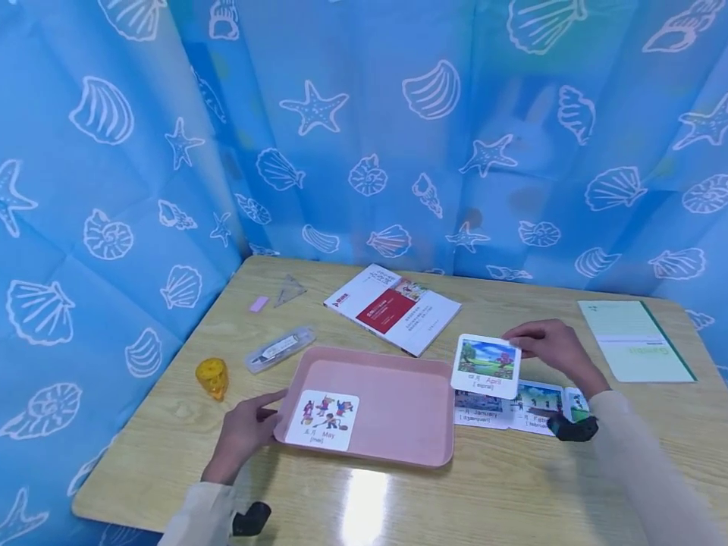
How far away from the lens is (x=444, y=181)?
67.5 centimetres

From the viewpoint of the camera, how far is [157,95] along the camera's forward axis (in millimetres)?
634

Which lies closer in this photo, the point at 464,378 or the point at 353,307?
the point at 464,378

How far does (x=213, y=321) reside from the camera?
0.784 meters

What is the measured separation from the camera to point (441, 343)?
71.3 cm

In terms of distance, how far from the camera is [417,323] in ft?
2.430

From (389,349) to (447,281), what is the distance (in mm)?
234

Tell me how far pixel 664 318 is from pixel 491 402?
18.60 inches

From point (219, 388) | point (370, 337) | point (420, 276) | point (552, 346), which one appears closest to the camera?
point (552, 346)

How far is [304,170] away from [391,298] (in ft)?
1.078

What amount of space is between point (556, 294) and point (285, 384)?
1.961ft

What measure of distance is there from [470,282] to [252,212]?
0.506 m

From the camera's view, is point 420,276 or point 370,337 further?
point 420,276

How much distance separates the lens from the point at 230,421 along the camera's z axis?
20.53 inches

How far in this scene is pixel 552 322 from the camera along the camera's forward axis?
54.5cm

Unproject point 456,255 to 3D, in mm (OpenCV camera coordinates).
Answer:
(207, -43, 829)

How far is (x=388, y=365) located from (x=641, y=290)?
0.602 m

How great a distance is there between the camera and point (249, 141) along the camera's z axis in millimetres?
688

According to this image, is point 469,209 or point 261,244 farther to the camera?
point 261,244

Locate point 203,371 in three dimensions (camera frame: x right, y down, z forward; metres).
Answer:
(-0.277, 0.189, 0.677)

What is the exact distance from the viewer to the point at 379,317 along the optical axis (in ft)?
2.488

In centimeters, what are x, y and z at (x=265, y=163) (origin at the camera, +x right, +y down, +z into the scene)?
(-18.0, -22.3, 71.0)

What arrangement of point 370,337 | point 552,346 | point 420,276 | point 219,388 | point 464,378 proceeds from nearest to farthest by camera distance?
point 552,346, point 464,378, point 219,388, point 370,337, point 420,276
